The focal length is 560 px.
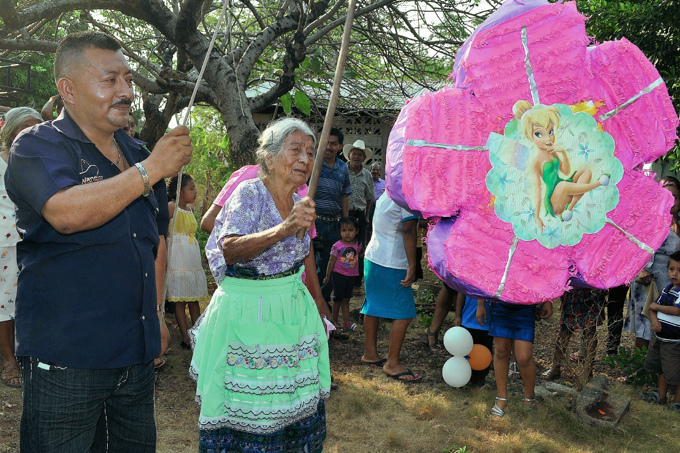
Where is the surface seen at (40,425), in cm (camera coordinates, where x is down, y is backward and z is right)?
(55, -154, -83)

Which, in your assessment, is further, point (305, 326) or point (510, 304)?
point (510, 304)

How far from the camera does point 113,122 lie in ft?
5.31

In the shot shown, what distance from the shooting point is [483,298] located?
2.36 m

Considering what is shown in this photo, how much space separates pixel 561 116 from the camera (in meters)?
2.40

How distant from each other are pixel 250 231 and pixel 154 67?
7.90 ft

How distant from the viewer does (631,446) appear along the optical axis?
3.13 m

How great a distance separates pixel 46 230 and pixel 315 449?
1.37 m

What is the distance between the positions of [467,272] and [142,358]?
128cm

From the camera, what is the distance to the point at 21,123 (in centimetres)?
327

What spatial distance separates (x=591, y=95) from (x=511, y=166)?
0.47m

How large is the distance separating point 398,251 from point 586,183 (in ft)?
5.46

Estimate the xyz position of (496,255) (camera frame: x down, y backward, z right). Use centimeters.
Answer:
(12, -234, 66)

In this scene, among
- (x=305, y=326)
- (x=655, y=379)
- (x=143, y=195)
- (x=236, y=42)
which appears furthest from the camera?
(x=236, y=42)

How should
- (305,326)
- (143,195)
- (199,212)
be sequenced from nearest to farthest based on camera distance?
(143,195) → (305,326) → (199,212)

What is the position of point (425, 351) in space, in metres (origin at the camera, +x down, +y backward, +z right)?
(1.05, -4.65, 0.72)

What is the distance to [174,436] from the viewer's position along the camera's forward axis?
119 inches

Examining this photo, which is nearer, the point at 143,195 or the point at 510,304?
the point at 143,195

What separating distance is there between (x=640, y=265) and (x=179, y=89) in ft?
9.75

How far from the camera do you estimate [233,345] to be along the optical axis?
2.11 m

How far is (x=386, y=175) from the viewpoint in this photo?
2381 millimetres

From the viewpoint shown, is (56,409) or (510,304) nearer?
(56,409)

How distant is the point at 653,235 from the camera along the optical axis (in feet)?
7.98
